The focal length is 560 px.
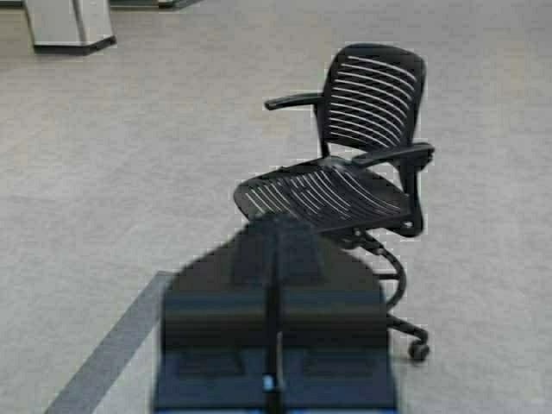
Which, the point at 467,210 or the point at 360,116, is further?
the point at 467,210

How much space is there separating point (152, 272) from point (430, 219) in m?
1.186

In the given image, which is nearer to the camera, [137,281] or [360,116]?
[360,116]

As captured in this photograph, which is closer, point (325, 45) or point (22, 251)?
point (22, 251)

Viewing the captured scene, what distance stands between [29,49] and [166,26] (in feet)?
5.398

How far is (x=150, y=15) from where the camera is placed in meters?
7.488

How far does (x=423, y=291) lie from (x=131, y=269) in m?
1.109

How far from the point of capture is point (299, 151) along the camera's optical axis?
10.443ft

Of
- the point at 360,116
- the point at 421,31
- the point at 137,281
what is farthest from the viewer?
the point at 421,31

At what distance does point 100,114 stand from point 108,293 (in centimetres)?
212.5

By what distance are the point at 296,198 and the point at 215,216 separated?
1039 millimetres

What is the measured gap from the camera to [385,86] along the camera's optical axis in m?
1.511

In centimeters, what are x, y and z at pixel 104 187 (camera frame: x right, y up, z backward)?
(-96.0, 3.7, -281.6)

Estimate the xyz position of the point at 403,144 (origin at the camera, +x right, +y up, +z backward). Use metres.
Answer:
(0.262, 0.123, -1.364)

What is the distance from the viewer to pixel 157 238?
236.9cm

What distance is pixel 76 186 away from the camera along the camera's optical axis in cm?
283.6

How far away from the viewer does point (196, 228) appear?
244.0 centimetres

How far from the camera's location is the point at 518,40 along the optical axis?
5529 mm

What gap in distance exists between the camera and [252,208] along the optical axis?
1503mm

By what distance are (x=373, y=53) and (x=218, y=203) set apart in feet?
4.299

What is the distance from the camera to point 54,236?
2.408 metres

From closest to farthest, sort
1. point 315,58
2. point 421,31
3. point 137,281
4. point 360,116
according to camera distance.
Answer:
point 360,116, point 137,281, point 315,58, point 421,31

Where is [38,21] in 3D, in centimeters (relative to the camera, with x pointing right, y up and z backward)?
(-251.1, 170.5, -545.9)
